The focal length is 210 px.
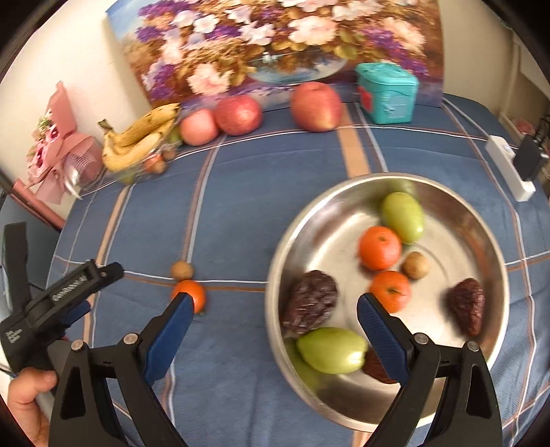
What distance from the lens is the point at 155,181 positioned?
33.2 cm

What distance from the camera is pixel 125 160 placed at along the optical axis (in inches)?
12.01

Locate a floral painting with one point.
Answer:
(275, 41)

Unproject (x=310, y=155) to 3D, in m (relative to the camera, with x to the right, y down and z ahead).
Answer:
(0.047, -0.103, 0.253)

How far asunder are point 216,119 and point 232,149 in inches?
2.71

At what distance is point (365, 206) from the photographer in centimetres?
19.7

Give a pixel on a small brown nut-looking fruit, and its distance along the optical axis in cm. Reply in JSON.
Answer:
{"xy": [182, 270], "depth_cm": 21.2}

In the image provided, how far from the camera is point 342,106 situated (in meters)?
0.301

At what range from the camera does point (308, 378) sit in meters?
0.132

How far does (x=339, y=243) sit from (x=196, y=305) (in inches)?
6.01

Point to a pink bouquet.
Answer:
[57, 152]

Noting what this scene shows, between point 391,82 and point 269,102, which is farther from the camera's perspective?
point 269,102

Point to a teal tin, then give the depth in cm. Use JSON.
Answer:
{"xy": [387, 93], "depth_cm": 20.7}

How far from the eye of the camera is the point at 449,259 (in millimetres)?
156

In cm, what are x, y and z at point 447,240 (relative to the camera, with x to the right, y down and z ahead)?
(17.8, 0.4, 16.3)

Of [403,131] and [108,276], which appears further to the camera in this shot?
[403,131]

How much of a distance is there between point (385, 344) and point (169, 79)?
0.478 metres

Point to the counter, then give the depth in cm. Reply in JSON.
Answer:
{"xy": [240, 192], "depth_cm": 25.8}

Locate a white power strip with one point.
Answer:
[508, 168]

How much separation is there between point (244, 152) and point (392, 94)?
0.235 m

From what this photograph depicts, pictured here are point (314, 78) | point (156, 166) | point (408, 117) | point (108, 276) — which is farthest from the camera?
point (156, 166)

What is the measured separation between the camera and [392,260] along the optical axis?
155mm

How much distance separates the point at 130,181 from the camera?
355 mm
